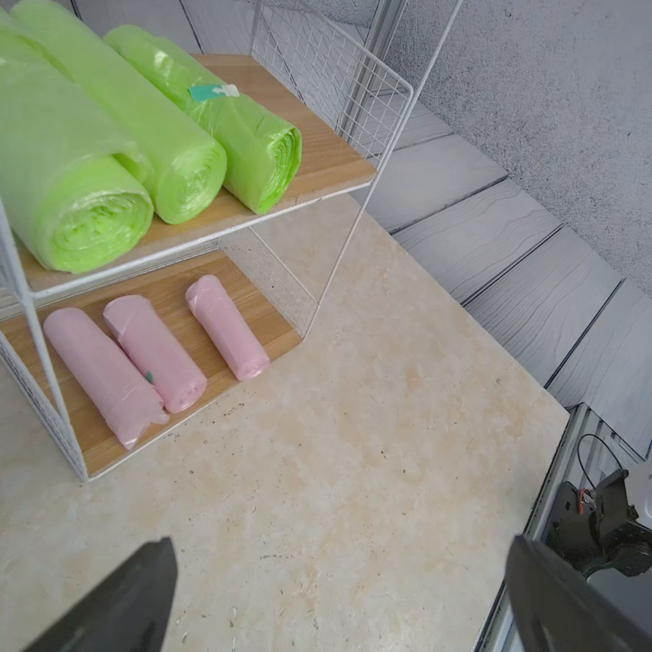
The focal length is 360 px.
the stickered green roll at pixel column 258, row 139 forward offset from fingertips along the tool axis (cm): 18.1
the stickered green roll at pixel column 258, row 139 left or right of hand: left
